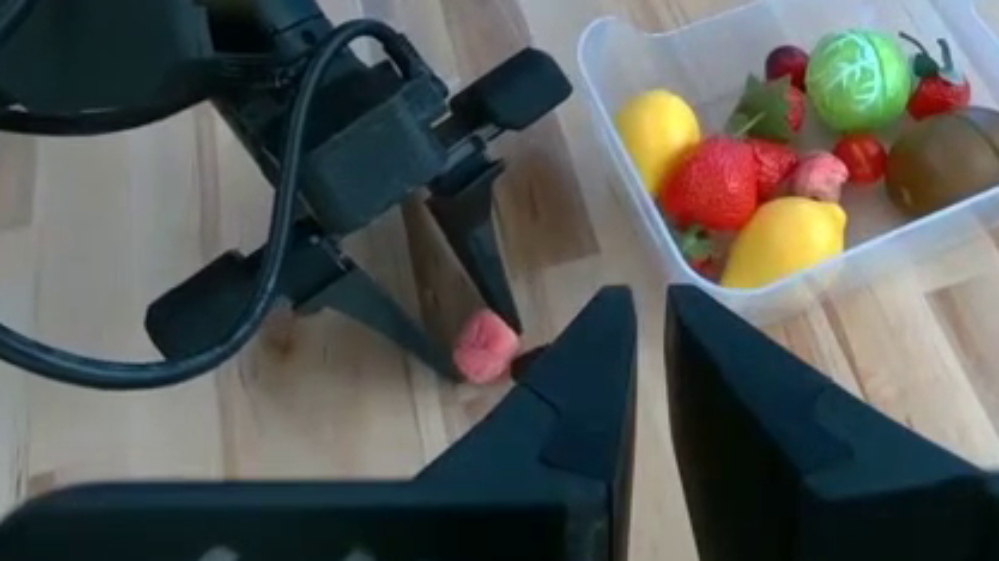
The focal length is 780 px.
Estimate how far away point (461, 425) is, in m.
0.332
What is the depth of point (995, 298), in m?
0.351
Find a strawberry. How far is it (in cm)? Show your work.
Position in the image: (707, 195)
Opposite edges: (664, 183), (758, 183)
Span in the image = 758 - 664 = 94 px
Real span ≈ 4.2 cm
Distance from the camera = focal length · real span / span in the image = 780 · 4.2 / 94 = 34.9 cm
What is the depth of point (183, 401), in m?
0.341
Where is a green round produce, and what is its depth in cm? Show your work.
Position in the image: (858, 70)
Opposite edges: (807, 88), (909, 71)
Span in the image = √((909 - 807)² + (88 - 71)²) = 103 px
Real span ≈ 4.7 cm
Distance from the camera = focal length · real span / span in the image = 780 · 4.7 / 103 = 35.6 cm
